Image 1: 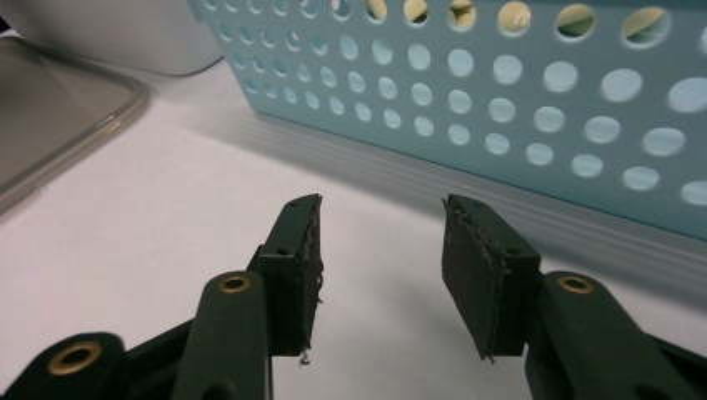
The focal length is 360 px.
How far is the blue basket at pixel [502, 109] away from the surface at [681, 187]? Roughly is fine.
About 57 mm
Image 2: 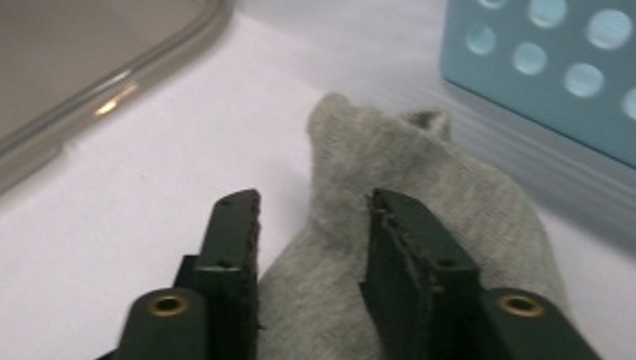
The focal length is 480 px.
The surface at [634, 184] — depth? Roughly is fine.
About 137 mm
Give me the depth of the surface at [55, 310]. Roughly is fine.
About 119 mm
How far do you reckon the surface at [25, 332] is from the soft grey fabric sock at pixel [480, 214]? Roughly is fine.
About 115 mm
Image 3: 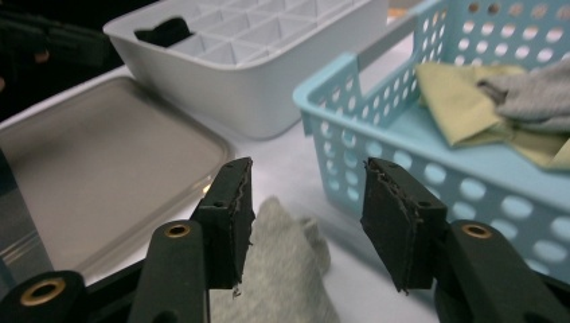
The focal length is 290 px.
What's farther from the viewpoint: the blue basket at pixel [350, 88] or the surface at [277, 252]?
The blue basket at pixel [350, 88]
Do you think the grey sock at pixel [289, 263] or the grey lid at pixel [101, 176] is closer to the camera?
The grey sock
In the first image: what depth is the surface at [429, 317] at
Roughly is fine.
About 120 mm
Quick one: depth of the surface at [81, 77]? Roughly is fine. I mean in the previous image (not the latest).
About 175 mm
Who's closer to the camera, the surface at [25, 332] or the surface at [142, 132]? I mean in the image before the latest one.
The surface at [25, 332]
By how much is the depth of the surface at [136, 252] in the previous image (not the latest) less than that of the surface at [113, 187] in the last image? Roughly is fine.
130 mm
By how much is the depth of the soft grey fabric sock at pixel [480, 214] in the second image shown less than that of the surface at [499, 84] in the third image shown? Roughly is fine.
131 mm
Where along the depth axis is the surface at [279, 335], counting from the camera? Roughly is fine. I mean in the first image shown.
About 74 mm
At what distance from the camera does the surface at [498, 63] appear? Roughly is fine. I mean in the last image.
About 253 mm
